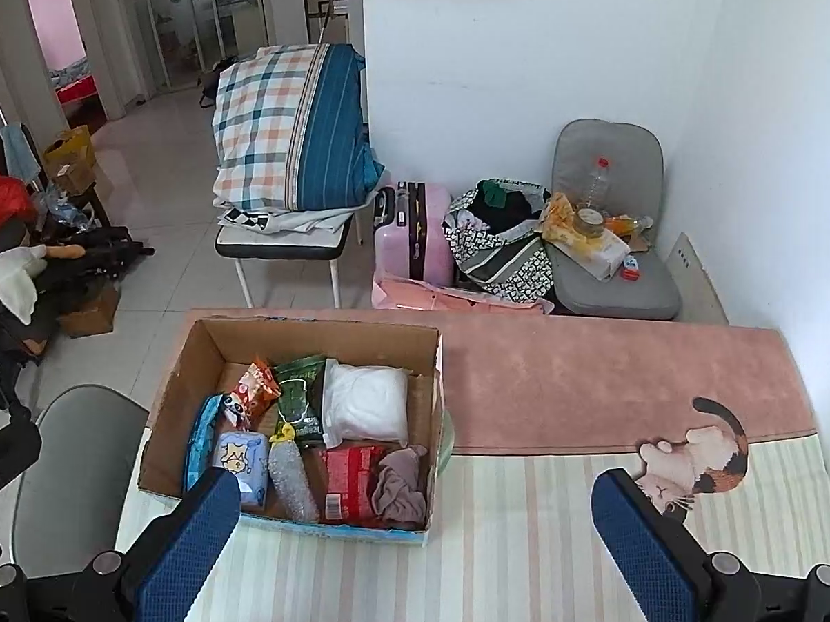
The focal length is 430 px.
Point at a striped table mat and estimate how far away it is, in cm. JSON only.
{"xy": [487, 572], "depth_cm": 45.8}
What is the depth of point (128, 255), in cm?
167.6
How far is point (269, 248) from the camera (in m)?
1.22
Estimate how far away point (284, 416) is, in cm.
53.3
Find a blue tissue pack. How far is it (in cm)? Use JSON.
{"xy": [242, 465], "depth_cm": 49.3}
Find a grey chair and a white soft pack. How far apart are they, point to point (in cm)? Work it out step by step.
Grey chair: pixel (73, 434), depth ≈ 45.6 cm
White soft pack: pixel (366, 403), depth ≈ 51.7 cm
Difference across the image ≈ 43.1 cm
Depth difference = 51.7 - 45.6 = 6.1 cm
Distance = √(difference across the image² + depth difference²) = √(43.1² + 6.1²) = 43.5 cm
